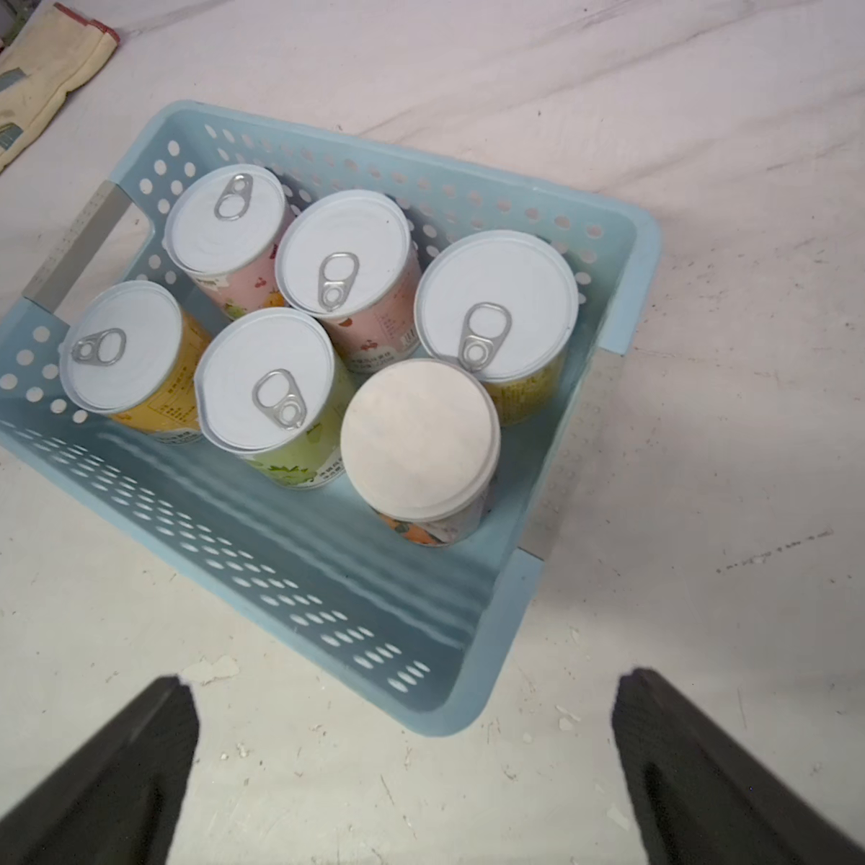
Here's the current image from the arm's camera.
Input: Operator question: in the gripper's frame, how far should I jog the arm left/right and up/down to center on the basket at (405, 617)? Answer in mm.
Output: right 1 millimetre, then down 106 millimetres
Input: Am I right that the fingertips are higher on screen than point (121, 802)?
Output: yes
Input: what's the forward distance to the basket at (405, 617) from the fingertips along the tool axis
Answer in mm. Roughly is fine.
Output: 118 millimetres
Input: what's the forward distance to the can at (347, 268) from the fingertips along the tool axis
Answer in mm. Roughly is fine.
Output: 199 millimetres
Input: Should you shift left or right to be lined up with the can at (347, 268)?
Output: left
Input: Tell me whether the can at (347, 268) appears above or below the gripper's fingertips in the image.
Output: above
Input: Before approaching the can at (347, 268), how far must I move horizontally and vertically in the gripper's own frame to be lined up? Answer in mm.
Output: left 29 millimetres; up 41 millimetres
